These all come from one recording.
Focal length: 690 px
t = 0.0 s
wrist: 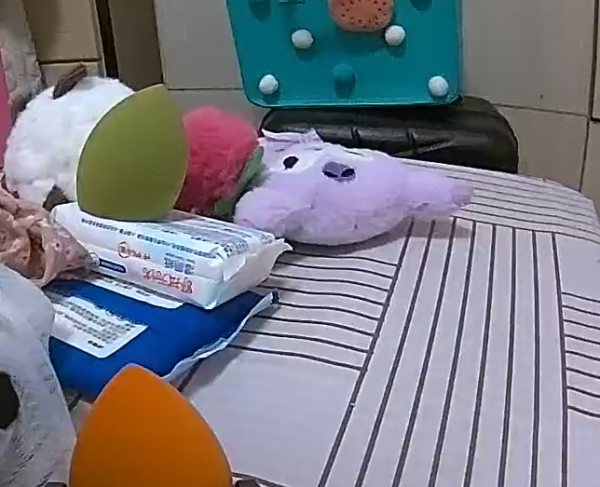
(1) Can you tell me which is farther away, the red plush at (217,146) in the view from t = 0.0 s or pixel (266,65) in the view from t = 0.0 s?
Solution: pixel (266,65) in the view from t = 0.0 s
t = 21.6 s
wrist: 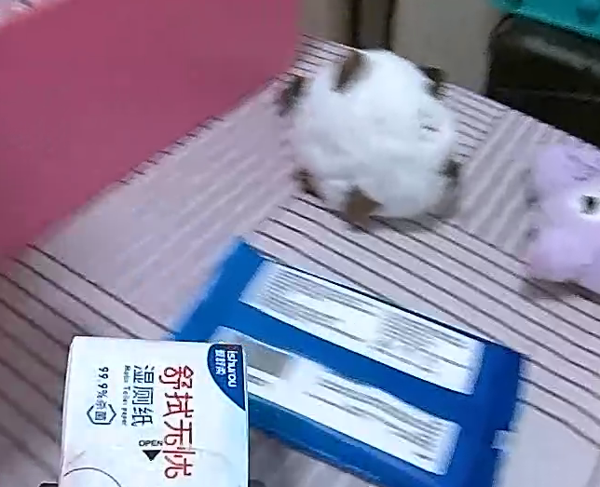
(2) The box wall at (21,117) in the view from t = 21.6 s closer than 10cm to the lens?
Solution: no
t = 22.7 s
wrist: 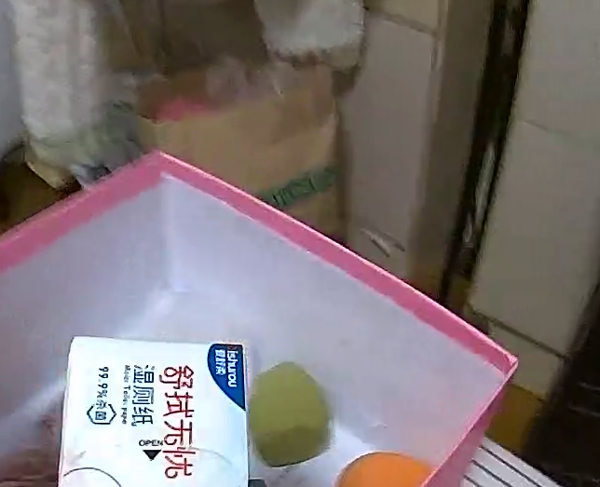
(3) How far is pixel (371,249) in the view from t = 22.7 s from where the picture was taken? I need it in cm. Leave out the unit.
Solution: 142.5
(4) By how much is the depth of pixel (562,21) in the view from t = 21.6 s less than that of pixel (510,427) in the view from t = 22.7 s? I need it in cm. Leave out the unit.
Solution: 32.5
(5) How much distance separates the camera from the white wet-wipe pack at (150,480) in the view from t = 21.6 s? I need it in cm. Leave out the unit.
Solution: 12.9
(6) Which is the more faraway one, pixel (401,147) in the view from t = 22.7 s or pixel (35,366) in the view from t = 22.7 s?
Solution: pixel (401,147) in the view from t = 22.7 s
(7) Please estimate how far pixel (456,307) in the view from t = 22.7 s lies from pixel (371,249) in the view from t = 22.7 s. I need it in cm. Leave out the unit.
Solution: 24.6
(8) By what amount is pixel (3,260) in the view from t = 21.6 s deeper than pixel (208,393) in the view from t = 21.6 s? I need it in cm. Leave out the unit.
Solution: 14.9
